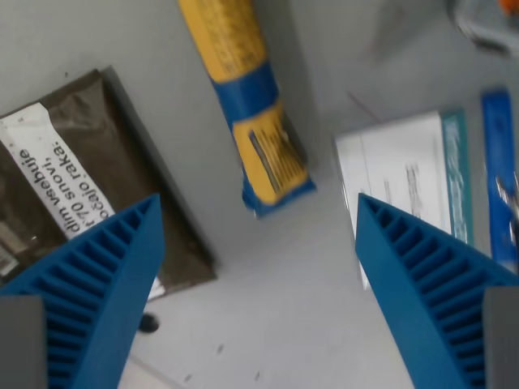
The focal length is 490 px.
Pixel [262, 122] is 3 cm above the table.
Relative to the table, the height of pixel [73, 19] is 0 cm.
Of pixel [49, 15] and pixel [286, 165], pixel [49, 15] is lower.
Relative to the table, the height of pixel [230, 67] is 3 cm.
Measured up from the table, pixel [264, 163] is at 3 cm.
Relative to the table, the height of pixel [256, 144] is 3 cm.
